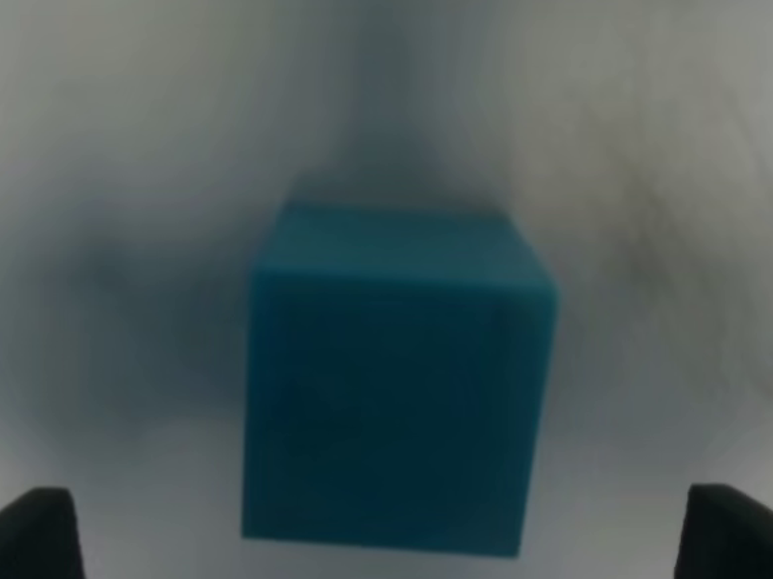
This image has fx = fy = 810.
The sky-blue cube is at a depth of 11.0 centimeters.
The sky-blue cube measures 4.1 centimeters across.
